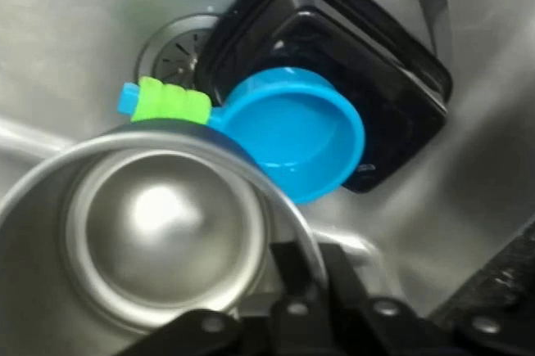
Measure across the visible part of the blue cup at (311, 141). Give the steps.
True size ~ 11.6 cm
Edge pixels: (243, 80), (349, 176)
Apparent size = sqrt((349 - 243)**2 + (176 - 80)**2) = 143 px
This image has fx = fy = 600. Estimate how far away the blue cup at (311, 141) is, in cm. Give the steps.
Distance = focal length * true size / apparent size = 600 * 11.6 / 143 = 48.7 cm
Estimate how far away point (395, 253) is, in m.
0.662
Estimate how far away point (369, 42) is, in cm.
47.6
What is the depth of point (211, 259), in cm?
22.7
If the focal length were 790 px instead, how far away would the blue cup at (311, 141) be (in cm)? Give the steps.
Distance = focal length * true size / apparent size = 790 * 11.6 / 143 = 64.1 cm
